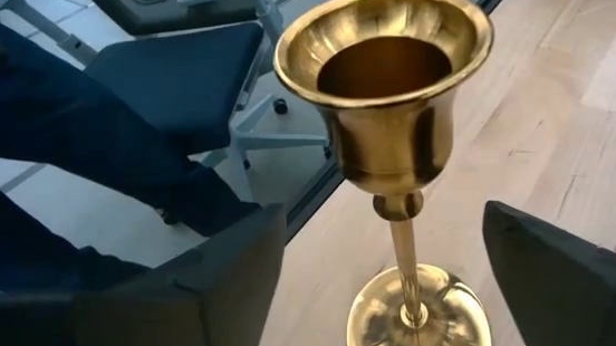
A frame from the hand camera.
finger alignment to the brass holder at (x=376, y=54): 6 mm to the left, 49 mm up
